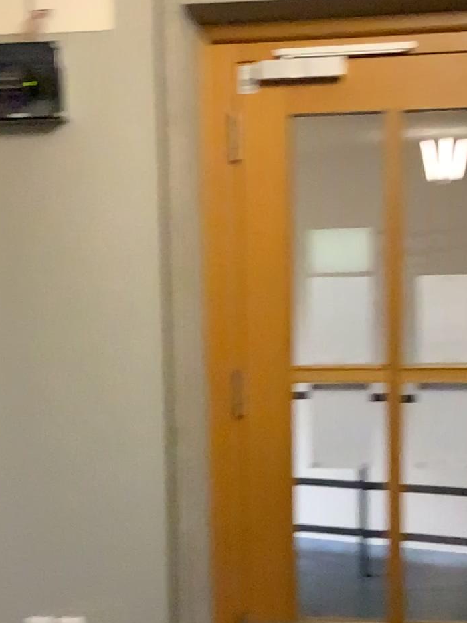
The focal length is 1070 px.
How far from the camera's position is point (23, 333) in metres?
3.61

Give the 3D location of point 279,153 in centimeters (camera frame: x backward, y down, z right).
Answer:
(-361, -53, 15)

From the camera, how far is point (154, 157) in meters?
3.51

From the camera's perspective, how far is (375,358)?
3631mm

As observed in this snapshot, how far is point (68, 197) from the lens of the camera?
3.57 metres

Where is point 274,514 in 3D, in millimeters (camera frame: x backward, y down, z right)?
(-3651, 700, 140)

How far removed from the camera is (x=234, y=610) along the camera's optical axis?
12.1 feet

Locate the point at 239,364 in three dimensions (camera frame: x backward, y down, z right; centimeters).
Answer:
(-366, 18, 2)

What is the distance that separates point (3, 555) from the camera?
12.0ft

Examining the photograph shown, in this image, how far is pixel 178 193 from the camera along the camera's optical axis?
356cm

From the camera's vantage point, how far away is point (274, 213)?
11.9ft

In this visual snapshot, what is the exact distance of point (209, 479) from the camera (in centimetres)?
369
